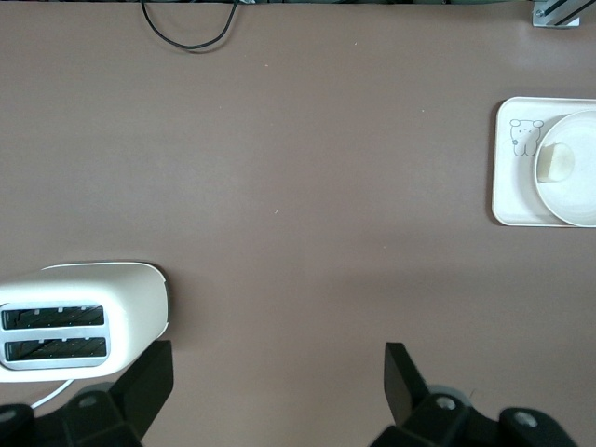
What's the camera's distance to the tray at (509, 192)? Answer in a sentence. The z-distance from the camera to the tray at (509, 192) is 630 mm.
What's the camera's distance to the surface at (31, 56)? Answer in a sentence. The z-distance from the camera to the surface at (31, 56) is 591 mm.
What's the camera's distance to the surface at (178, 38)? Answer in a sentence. The z-distance from the camera to the surface at (178, 38) is 598 mm.
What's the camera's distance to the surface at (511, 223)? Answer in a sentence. The z-distance from the camera to the surface at (511, 223) is 632 mm.
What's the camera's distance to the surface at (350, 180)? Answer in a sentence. The z-distance from the camera to the surface at (350, 180) is 623 mm.
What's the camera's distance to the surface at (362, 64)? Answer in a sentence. The z-distance from the camera to the surface at (362, 64) is 612 mm.
